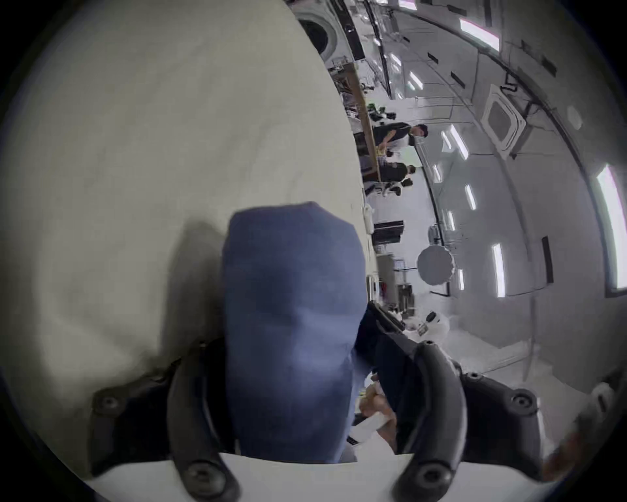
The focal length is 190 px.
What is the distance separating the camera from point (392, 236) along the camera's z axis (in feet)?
21.405

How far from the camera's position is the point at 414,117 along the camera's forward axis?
15.987 feet

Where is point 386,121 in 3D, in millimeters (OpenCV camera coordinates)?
(1705, -3043, 3465)

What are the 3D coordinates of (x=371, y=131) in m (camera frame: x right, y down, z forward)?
(0.577, -1.198, 1.548)

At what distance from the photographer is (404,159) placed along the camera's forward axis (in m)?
4.425

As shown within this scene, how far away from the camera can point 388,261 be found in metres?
3.539

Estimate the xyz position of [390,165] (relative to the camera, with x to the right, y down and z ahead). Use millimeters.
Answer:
(1534, -1713, 3259)

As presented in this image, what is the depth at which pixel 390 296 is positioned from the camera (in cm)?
327.7

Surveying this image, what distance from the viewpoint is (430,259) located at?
3.329m

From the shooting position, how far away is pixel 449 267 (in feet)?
9.912

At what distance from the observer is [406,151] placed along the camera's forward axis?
14.622 ft

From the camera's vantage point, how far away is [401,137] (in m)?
2.775
